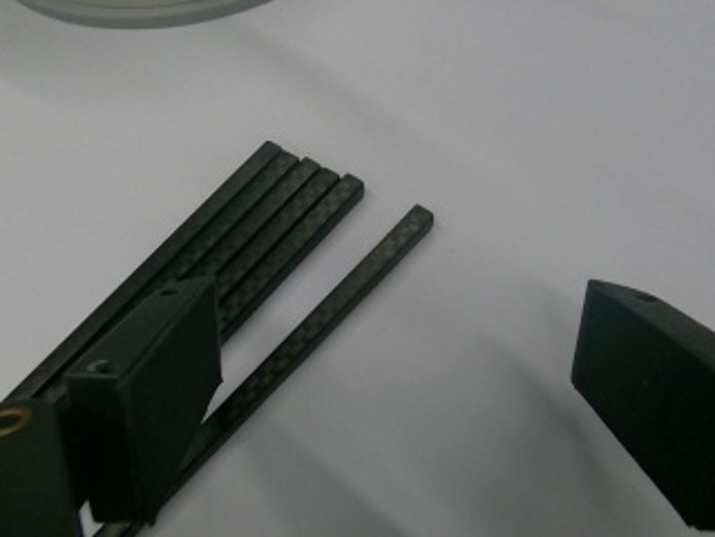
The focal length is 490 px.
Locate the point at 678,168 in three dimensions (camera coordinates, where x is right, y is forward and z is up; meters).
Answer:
(0.093, 0.141, 0.029)

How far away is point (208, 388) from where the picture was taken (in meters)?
0.089

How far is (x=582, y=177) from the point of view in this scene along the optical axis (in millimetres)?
140

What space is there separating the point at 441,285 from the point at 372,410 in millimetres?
36

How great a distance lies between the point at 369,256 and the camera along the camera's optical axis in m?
0.125

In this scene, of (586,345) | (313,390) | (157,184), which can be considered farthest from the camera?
(157,184)

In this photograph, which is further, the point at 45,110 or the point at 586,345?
the point at 45,110

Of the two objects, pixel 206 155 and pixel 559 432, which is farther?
pixel 206 155

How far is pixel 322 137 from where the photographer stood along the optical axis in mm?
148

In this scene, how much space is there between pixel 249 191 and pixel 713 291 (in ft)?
0.403

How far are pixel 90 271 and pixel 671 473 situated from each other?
0.132 m

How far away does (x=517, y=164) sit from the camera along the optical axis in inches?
5.61

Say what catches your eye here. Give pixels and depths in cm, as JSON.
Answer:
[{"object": "lone chopstick", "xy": [325, 312], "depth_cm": 11.9}]

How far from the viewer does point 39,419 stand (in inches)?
2.26

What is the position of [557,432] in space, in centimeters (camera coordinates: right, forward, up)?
(4.4, 10.7, -3.6)

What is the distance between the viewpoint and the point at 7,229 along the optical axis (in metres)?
0.134

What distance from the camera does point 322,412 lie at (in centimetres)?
11.0

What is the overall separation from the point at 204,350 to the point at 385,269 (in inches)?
2.14
